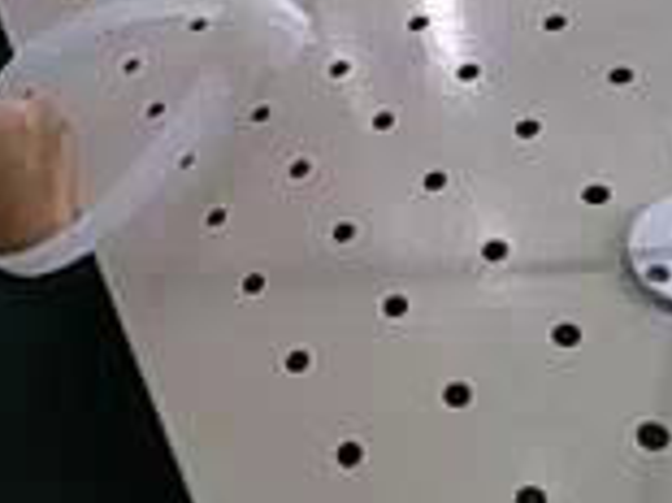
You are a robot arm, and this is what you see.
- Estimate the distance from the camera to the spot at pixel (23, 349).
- Approx. 0.296 m.
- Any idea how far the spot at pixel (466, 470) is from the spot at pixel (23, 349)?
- Approx. 0.147 m.
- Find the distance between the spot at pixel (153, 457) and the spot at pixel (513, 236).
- Approx. 0.114 m.
